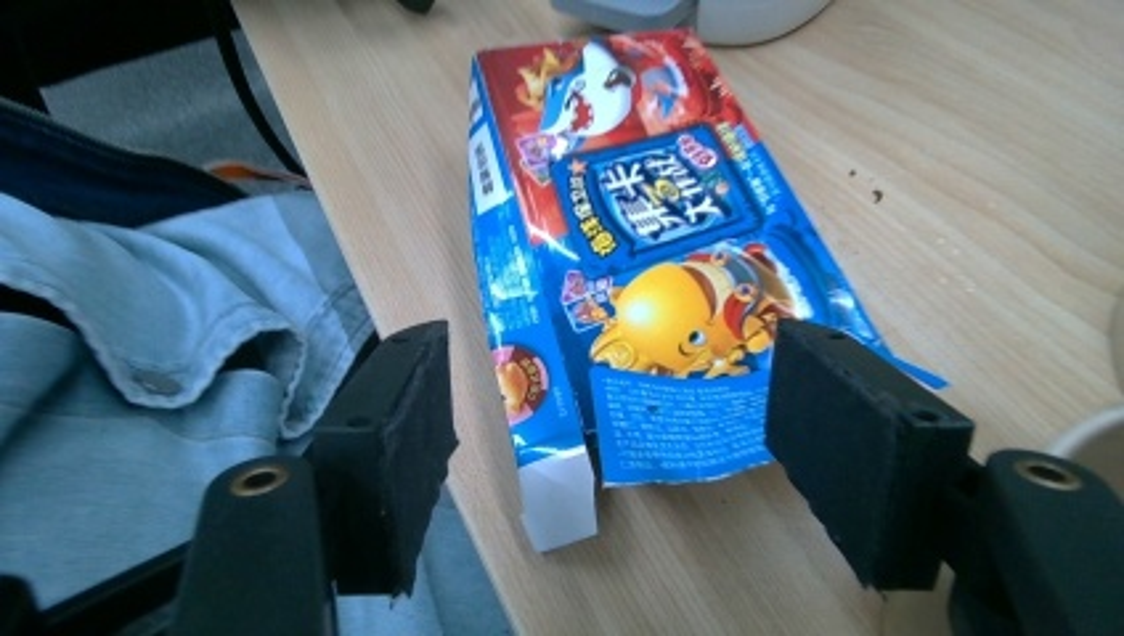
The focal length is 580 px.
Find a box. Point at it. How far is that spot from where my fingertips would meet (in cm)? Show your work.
Where the fingertips would meet: at (606, 351), depth ~ 11.2 cm
Box: at (650, 245), depth ~ 19.4 cm
Forward = object depth - fingertip depth = 19.4 - 11.2 = 8.2 cm
Right of the fingertips ~ 2.1 cm
Down from the fingertips ~ -3.1 cm
Distance = sqrt(forward**2 + right**2 + down**2) = sqrt(8.2**2 + 2.1**2 + (-3.1)**2) = 9.0 cm
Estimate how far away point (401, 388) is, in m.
0.08
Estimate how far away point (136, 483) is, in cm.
19.3
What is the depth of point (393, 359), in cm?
8.6
